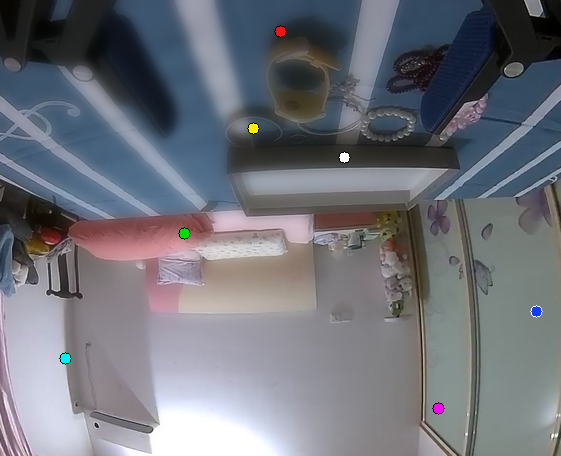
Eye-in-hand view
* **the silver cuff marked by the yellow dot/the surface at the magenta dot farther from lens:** The surface at the magenta dot
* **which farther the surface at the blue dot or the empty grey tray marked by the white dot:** The surface at the blue dot
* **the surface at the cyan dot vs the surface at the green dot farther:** The surface at the cyan dot
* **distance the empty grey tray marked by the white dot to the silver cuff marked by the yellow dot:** 0.12 meters
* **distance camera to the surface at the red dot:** 0.19 meters
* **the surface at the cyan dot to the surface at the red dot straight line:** 3.47 meters
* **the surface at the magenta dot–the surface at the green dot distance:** 2.22 meters
